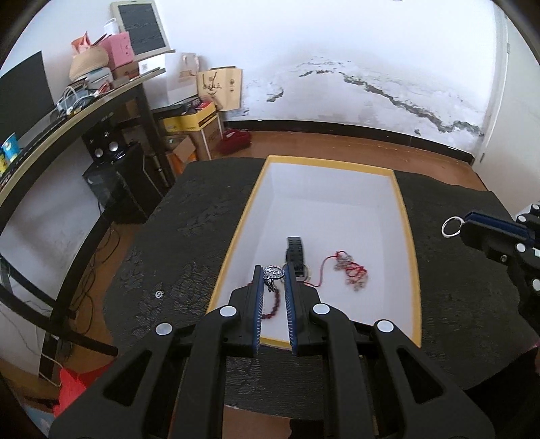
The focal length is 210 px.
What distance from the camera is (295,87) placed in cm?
131.9

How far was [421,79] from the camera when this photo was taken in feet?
3.202

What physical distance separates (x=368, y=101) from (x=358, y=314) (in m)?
1.561

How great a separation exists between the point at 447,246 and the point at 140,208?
1.238 m

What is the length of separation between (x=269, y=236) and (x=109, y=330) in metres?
0.376

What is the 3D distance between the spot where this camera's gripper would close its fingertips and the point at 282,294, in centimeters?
20.0

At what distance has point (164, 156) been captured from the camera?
863 millimetres

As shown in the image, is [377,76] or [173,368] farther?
[377,76]

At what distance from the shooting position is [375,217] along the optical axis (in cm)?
39.5

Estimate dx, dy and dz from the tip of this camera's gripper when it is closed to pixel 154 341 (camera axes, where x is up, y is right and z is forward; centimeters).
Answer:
(-1.0, -4.2, -7.3)

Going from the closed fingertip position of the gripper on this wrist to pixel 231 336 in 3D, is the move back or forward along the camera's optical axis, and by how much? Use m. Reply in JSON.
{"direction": "back", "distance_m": 0.061}

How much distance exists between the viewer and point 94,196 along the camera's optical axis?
2.989ft

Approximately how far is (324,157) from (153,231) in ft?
3.976

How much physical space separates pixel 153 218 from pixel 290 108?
1.404 meters

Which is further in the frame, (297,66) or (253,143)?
(253,143)

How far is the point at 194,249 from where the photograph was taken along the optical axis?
381mm

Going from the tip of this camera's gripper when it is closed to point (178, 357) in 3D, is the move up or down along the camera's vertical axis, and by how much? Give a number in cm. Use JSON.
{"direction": "down", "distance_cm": 1.8}

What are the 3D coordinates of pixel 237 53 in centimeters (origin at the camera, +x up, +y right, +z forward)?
(121.5, -23.9, 115.6)

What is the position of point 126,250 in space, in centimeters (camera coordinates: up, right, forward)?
(-17.3, -78.7, 92.5)

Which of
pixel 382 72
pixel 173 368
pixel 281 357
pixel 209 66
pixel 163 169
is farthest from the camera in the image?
pixel 209 66

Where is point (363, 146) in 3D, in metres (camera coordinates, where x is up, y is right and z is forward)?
(0.561, 0.725, 1.418)

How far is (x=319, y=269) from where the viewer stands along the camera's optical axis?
13.19 inches

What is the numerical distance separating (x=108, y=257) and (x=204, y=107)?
1070mm

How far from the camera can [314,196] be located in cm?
42.9

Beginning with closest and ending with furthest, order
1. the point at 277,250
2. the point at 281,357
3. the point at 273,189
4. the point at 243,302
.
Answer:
the point at 243,302 → the point at 281,357 → the point at 277,250 → the point at 273,189

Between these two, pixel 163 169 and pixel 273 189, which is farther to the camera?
pixel 163 169

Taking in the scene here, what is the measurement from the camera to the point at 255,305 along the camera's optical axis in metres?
0.086
